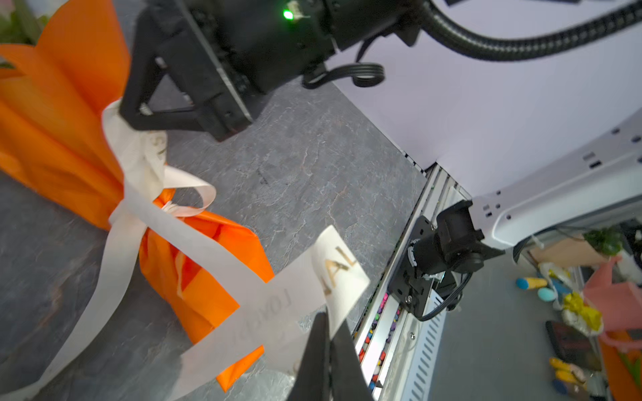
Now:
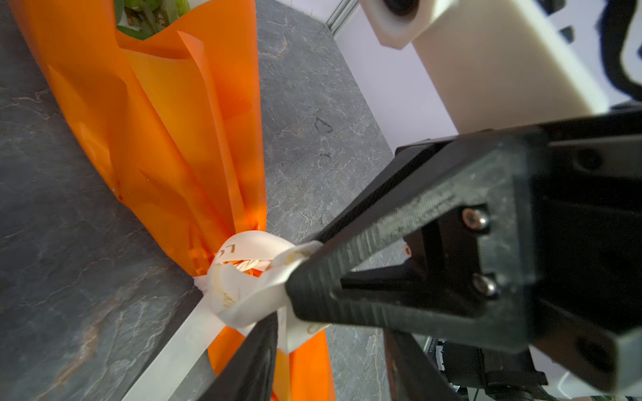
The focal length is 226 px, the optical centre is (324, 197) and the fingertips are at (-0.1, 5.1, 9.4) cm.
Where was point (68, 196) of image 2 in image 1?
[11, 207]
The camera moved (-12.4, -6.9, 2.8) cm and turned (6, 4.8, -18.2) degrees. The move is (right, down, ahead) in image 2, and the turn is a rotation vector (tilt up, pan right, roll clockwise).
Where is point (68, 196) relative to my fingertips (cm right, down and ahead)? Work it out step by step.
Same point in image 1: (11, 207)
Lens distortion: small
With the camera's turn undone = (11, 207) rotated by (-6, -4.8, 18.2) degrees = (-35, 120)
Parallax in x = -35 - 68 = -103 px
Pixels from centre = -35 - 324 = -359 px
Depth = (focal length · move right - pixels from centre · move ahead) / parallax = (226 · (-12.4) - (-359) · 2.8) / (-103) = (-2802.4 - (-1005.2)) / (-103) = -1797.2 / (-103) = 17.4 cm
Right of the camera = (x - centre x) · depth / focal length = (68 - 324) · 17.4 / 226 = -19.7 cm
Down from the camera = (y - centre y) · depth / focal length = (196 - 197) · 17.4 / 226 = -0.1 cm
Offset = (right, down, depth) - fingertips = (-19.7, -0.1, 17.4) - (-0.1, 5.1, 9.4) = (-19.6, -5.2, 8.0) cm
Between the fingers? no
